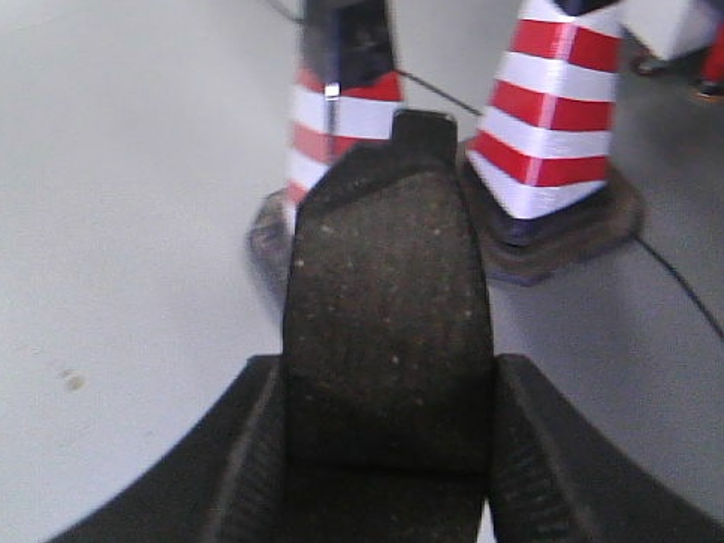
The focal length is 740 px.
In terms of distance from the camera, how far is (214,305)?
4.539ft

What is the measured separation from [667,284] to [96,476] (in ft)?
3.47

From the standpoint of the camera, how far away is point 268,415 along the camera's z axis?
124mm

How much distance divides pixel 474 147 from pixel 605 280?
0.36 metres

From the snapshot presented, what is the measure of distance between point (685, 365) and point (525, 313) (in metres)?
0.29

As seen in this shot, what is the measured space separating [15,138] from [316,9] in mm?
965

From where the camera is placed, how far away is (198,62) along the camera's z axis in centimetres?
174.2

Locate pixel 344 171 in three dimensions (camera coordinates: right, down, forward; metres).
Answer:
(-0.004, -0.022, 0.159)

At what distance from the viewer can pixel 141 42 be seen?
1780 millimetres

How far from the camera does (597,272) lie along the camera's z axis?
1.41 meters

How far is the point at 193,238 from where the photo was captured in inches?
57.75

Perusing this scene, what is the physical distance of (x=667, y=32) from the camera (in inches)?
60.05

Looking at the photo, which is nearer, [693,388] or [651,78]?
[693,388]

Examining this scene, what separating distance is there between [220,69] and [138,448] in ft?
2.98

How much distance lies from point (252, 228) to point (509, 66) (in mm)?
565

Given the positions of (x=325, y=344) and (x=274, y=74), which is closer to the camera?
(x=325, y=344)

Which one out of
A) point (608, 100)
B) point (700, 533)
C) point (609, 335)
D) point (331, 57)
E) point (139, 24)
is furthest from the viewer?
point (139, 24)

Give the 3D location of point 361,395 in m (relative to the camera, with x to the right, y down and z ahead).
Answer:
(0.000, 0.023, 0.142)

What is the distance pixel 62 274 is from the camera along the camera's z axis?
1.43 m

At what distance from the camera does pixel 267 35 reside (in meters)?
1.79

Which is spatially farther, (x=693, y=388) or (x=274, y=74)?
(x=274, y=74)

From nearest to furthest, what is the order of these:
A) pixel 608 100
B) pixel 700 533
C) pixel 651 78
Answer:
pixel 700 533
pixel 608 100
pixel 651 78

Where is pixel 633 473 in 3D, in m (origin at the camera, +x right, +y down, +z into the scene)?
(0.037, 0.027, 0.101)
